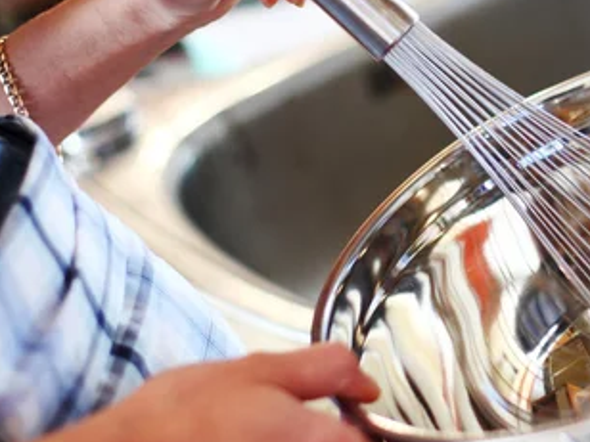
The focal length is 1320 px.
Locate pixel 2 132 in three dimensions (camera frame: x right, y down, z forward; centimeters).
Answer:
(-11, -3, 49)

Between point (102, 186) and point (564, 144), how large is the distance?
1.26 feet

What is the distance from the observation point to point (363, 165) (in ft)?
2.96

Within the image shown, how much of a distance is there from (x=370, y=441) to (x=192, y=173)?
458 mm

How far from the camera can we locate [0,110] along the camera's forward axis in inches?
23.4

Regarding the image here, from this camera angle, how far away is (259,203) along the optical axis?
87 centimetres

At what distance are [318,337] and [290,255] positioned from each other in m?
0.42

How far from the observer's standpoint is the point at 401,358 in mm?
489

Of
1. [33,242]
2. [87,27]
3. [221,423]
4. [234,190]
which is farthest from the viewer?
[234,190]

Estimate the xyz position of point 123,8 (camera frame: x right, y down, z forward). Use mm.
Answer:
(-75, -93, 578)

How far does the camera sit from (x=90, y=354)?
17.7 inches

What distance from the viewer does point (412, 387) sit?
483mm

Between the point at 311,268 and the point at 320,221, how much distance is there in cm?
4

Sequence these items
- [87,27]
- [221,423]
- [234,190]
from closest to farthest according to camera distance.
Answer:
[221,423] < [87,27] < [234,190]

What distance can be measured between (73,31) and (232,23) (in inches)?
15.7

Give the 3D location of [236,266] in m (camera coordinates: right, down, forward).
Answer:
(-0.03, 0.02, 0.71)

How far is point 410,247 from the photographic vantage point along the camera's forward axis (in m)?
0.51

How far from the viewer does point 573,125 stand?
0.50 m

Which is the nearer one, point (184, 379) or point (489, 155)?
point (184, 379)

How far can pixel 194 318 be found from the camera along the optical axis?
0.52 metres

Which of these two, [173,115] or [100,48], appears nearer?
[100,48]

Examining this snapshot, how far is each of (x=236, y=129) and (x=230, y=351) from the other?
332 millimetres

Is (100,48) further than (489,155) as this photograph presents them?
Yes
